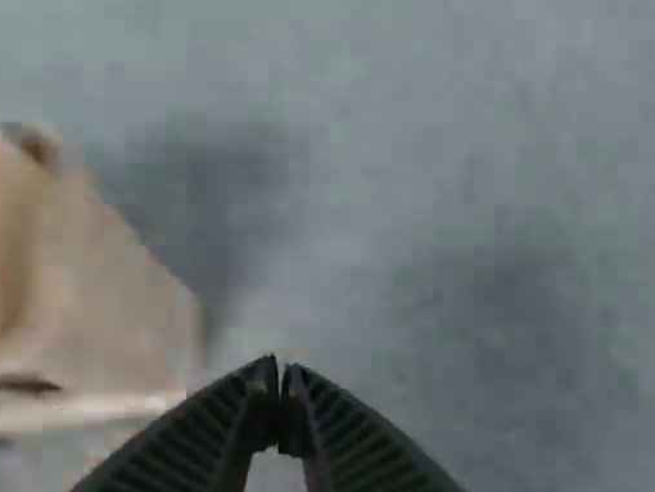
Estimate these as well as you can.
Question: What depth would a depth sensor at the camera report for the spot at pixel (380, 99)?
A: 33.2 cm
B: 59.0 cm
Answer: A

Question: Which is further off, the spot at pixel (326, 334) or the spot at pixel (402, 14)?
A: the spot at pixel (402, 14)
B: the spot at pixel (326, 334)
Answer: A

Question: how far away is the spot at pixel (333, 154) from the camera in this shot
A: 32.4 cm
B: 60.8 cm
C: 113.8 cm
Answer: A

